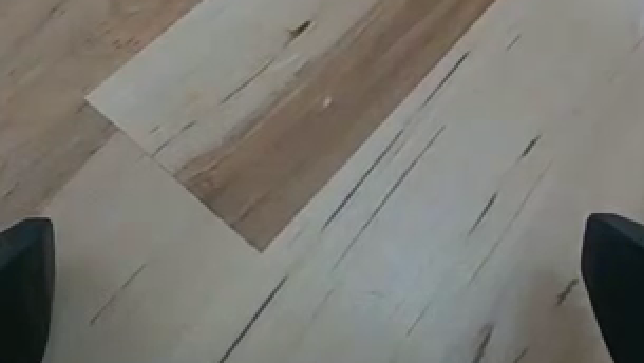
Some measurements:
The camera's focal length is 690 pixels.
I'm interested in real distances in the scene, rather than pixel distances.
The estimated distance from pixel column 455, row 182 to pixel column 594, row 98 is 1.5 inches.
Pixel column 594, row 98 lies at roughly 5.6 inches from the camera.
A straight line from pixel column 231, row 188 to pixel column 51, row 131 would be 1.4 inches long.
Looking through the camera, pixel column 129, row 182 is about 4.7 inches away.
